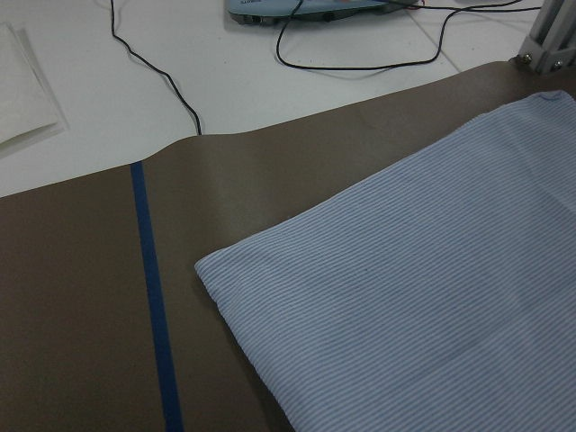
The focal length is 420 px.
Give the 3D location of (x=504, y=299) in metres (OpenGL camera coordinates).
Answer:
(0.140, -0.052, -0.271)

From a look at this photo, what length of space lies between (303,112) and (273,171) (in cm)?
21.7

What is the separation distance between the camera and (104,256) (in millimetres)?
306

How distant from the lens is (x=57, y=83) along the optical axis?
1.933 ft

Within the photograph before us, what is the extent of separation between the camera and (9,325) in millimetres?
280

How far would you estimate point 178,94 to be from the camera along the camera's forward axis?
0.56 meters

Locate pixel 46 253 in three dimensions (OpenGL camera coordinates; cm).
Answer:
(-18.0, -2.6, -31.0)

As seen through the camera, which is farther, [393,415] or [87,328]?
[87,328]

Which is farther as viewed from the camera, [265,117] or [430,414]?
[265,117]

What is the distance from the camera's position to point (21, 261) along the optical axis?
308 mm

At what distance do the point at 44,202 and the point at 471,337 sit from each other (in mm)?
330

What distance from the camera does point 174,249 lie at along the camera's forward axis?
0.31 metres

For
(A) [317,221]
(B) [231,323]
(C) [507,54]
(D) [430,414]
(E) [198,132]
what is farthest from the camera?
(C) [507,54]

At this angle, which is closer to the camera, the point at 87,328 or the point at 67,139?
the point at 87,328

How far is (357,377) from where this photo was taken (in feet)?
0.81

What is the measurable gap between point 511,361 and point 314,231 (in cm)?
14.6

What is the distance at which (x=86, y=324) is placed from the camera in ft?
0.91

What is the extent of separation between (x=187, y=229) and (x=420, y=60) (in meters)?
0.43

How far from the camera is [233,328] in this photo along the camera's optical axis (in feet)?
0.87

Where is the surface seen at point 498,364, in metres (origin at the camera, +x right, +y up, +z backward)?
(0.125, -0.087, -0.249)

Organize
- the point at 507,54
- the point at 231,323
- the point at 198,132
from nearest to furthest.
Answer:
the point at 231,323 < the point at 198,132 < the point at 507,54

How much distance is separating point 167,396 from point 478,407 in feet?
0.59

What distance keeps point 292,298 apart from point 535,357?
150 mm
